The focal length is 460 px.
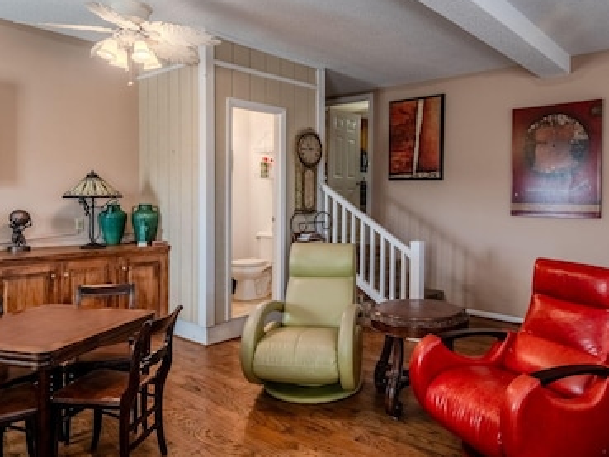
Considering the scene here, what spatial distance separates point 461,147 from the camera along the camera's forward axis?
516 centimetres

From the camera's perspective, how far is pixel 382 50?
14.1 ft

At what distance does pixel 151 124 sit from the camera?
478 centimetres

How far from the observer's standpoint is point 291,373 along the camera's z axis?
3.04 metres

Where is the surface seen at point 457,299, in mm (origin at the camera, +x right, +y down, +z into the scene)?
(1796, 810, 5330)

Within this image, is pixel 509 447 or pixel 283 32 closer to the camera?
pixel 509 447

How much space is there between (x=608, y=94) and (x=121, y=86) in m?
4.82

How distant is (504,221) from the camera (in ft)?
16.0

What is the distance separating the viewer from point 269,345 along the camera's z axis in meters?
3.10

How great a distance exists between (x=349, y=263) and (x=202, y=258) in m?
1.43

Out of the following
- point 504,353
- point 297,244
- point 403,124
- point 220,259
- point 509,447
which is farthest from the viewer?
point 403,124

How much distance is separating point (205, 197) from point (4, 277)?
1.57 meters

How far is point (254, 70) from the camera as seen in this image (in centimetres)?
442

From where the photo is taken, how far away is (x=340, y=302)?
3490 mm

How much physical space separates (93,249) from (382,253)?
264 centimetres

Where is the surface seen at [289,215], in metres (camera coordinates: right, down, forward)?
(-0.14, -0.15, 4.87)

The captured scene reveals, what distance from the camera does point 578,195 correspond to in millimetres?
4318

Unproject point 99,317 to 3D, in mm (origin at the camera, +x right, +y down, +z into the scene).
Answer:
(-1100, 470, 2678)

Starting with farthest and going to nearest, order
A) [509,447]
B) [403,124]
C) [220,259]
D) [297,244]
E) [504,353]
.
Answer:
[403,124]
[220,259]
[297,244]
[504,353]
[509,447]

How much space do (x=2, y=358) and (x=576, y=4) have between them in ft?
13.2

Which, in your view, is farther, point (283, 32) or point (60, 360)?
point (283, 32)

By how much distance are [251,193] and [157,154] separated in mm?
1774
